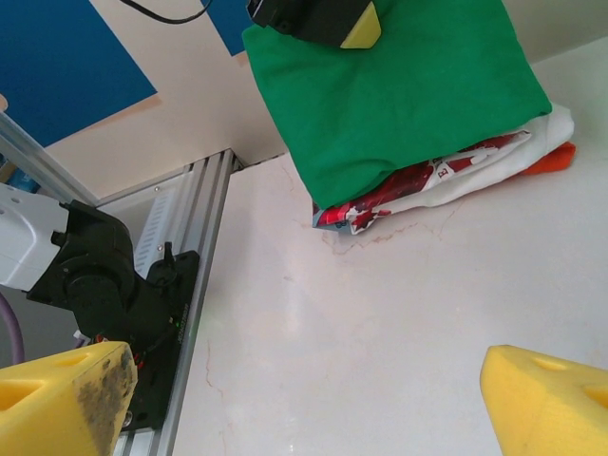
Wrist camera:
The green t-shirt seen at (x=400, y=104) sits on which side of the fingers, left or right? right
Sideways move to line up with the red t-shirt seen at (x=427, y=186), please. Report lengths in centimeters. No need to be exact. right by 10
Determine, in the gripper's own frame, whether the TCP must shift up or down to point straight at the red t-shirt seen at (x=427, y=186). down
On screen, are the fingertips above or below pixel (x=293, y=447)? above
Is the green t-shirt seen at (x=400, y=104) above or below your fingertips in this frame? above
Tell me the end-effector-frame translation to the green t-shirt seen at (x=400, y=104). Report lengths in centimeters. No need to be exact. right by 7, then up by 3, then forward by 23
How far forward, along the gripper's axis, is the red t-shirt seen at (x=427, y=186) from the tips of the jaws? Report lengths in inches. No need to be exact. 9
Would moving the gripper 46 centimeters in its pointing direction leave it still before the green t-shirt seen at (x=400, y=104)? no
